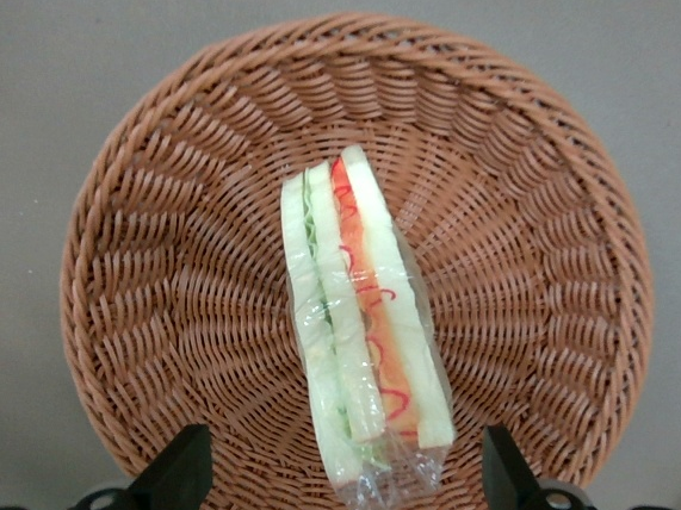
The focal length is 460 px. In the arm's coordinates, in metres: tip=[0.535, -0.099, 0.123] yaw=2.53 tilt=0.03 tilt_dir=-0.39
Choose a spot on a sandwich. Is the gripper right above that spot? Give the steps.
Sandwich: at (359, 349)
Where the gripper would land: (350, 433)
Offset right in the picture ≈ 0.003 m
Offset up in the picture ≈ 0.028 m
Picture right, in the arm's axes = (cos(yaw), sin(yaw)) = (cos(2.53), sin(2.53)) = (-0.819, 0.574)
Picture up, in the arm's axes = (-sin(yaw), cos(yaw)) = (-0.574, -0.819)
Move = offset right · picture right + offset up · picture up = 0.003 · (-0.819, 0.574) + 0.028 · (-0.574, -0.819) = (-0.019, -0.021) m
Target = tip + move = (0.535, -0.099) + (-0.019, -0.021) = (0.516, -0.120) m
Length of the move = √((-0.019)² + (-0.021)²) = 0.028 m
Lined up (within 0.02 m)? 0.028 ≥ 0.02, so no
